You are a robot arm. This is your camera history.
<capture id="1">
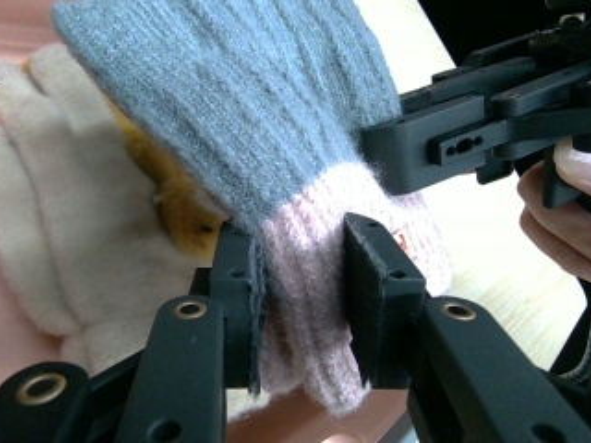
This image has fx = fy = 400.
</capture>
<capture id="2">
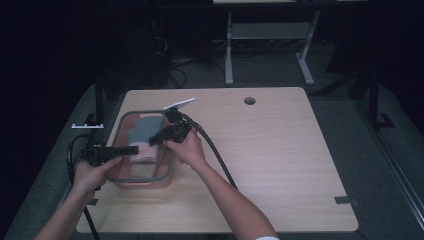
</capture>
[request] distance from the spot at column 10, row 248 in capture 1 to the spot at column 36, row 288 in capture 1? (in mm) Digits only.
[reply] 20
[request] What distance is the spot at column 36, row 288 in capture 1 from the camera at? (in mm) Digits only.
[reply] 150
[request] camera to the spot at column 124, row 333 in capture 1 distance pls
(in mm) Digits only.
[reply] 151
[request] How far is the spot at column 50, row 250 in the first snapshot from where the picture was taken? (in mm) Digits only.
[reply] 151
